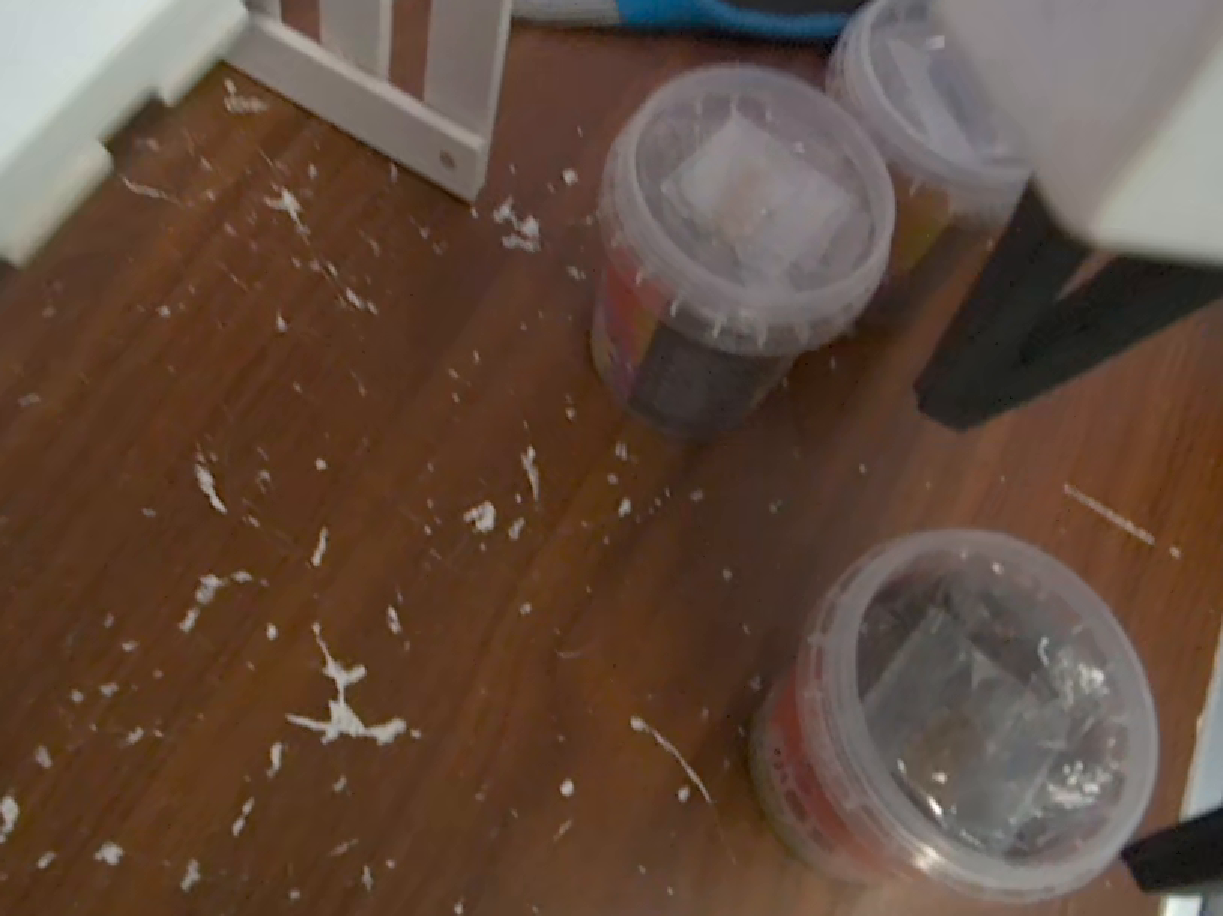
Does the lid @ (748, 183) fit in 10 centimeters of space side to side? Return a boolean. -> true
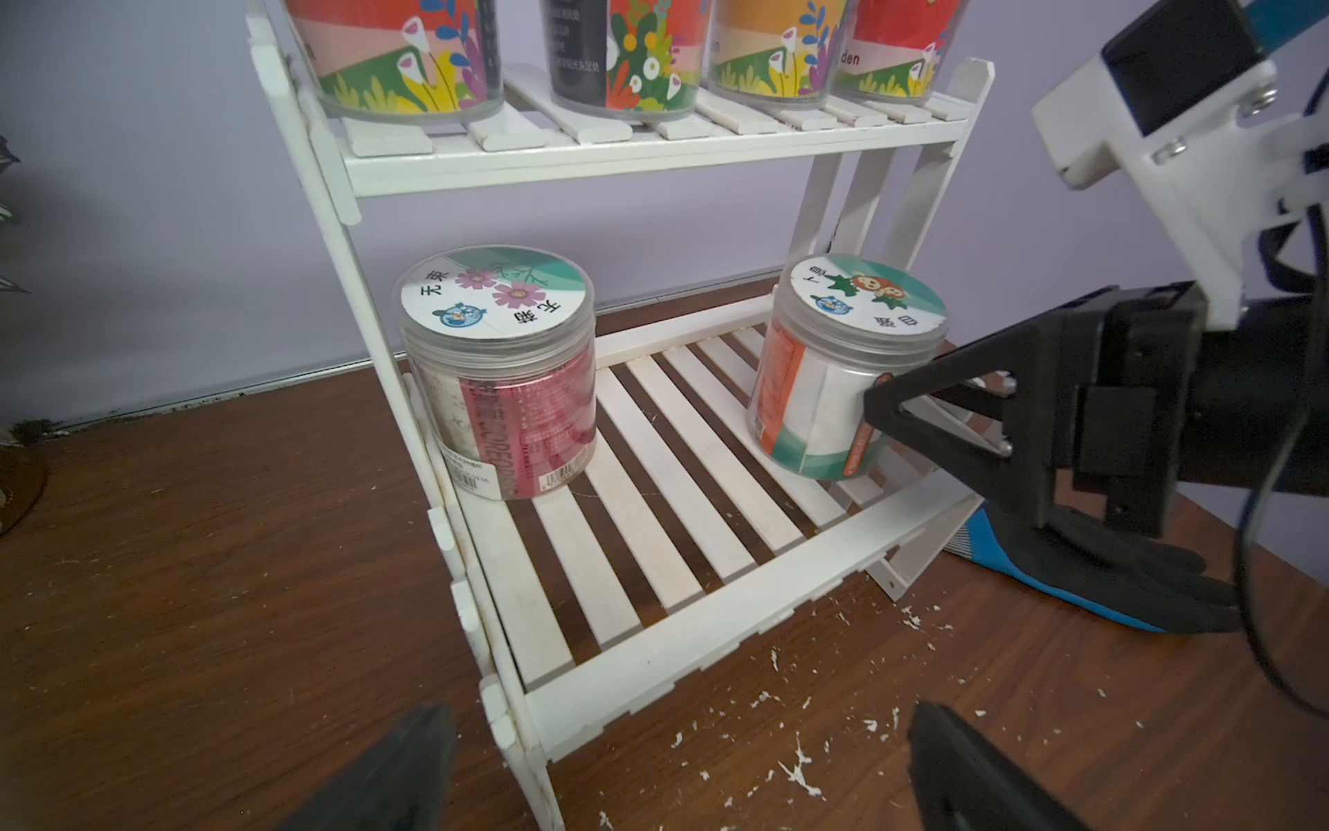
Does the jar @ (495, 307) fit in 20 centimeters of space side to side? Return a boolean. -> true
